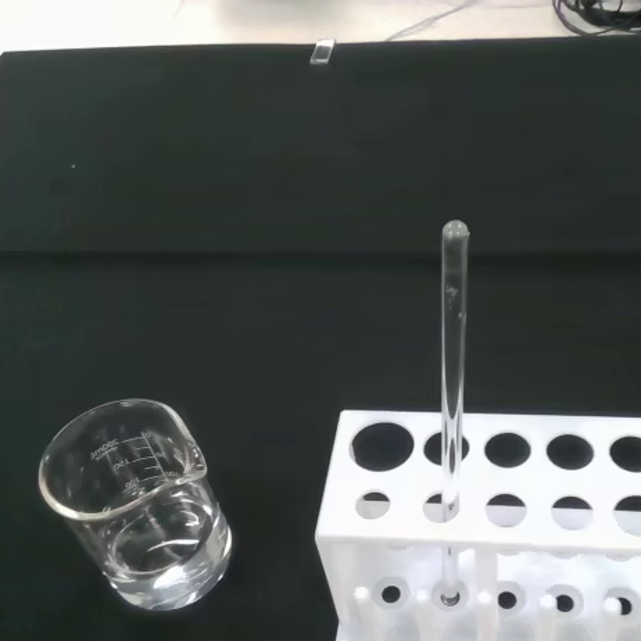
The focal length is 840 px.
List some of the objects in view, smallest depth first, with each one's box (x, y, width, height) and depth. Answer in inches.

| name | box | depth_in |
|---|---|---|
| glass stirring rod | [441, 221, 28, 385] | 10.1 |
| glass beaker | [39, 400, 193, 210] | 17.6 |

